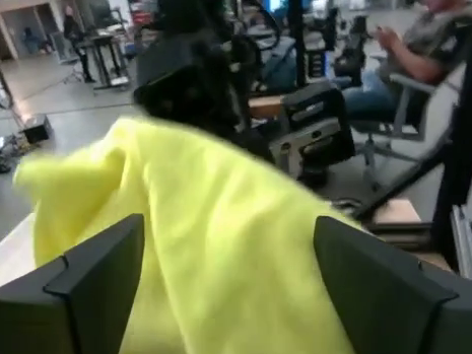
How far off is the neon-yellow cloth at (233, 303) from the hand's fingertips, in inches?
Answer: roughly 0.8 inches
